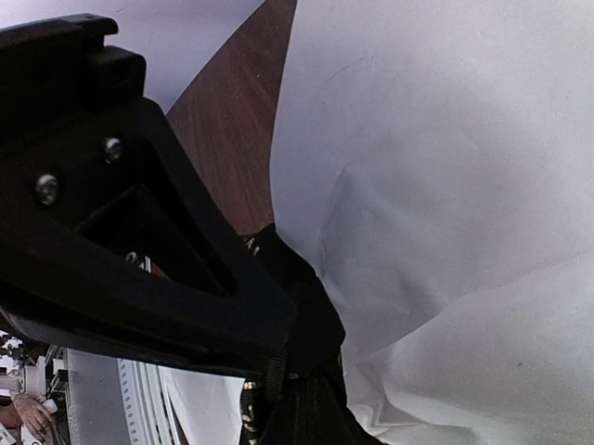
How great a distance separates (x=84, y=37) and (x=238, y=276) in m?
0.076

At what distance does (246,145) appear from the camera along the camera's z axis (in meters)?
0.295

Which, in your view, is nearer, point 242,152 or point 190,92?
point 242,152

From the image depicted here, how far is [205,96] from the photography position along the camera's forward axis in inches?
15.76

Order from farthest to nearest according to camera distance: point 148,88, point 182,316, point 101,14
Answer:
1. point 148,88
2. point 101,14
3. point 182,316

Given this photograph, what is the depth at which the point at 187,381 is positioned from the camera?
165mm

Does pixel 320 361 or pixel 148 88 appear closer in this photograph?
pixel 320 361

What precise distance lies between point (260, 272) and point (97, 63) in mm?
70

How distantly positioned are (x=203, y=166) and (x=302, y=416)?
31.2 centimetres

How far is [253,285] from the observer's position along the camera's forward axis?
0.070 metres

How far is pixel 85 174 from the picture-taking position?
65 millimetres

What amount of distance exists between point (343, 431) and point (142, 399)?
0.346 metres

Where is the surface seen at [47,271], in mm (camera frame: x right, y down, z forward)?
(-44, 9, 42)

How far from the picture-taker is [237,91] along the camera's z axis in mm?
343

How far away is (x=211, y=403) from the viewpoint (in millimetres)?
164

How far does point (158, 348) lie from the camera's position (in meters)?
0.063

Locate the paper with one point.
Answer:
(445, 185)

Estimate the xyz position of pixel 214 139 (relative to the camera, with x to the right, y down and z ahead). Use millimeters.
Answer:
(-98, -92, 339)
